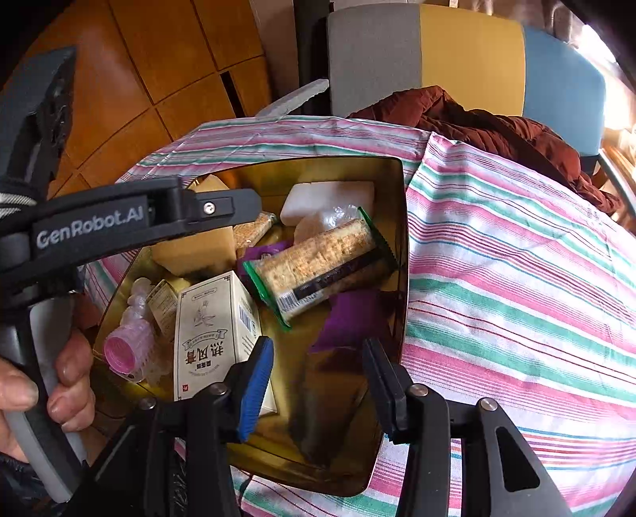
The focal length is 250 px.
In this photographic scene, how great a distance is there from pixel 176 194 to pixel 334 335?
13.4cm

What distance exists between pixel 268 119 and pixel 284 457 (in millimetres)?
638

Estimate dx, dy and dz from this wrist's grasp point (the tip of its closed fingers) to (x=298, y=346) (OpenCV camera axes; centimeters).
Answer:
(-1.6, 1.8, 5.9)

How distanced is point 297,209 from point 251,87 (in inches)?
47.06

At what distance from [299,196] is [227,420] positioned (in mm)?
237

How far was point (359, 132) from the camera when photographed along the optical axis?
359 mm

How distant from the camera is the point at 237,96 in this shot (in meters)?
0.903

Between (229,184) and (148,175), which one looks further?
(148,175)

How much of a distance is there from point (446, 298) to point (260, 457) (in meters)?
0.184

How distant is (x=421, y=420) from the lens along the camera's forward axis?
0.060 meters

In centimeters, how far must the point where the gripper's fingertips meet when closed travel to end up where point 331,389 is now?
5.8

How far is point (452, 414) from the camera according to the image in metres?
0.066

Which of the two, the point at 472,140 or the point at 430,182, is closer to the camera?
the point at 430,182

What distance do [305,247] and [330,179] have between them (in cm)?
11.5

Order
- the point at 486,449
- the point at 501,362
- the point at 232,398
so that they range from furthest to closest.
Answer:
the point at 501,362
the point at 232,398
the point at 486,449

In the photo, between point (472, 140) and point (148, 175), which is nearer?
point (472, 140)

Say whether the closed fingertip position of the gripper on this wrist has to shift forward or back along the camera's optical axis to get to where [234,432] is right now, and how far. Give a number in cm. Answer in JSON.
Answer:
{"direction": "back", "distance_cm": 6.8}

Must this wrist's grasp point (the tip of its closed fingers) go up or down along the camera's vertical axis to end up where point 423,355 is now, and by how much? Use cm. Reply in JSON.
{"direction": "down", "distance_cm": 2.0}

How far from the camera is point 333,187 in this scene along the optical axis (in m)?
0.254

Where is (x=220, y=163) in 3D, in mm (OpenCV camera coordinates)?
(-187, -222, 408)

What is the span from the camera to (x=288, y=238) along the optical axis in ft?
0.824

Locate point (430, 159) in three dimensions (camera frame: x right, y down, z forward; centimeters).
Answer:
(16.2, -17.1, 29.4)

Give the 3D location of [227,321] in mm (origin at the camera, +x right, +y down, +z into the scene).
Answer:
(-56, 27, 143)

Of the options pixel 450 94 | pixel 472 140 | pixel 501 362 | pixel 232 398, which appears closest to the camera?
pixel 232 398

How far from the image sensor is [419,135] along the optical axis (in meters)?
0.329

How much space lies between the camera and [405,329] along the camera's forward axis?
0.124 m

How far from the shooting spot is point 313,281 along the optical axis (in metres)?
0.183
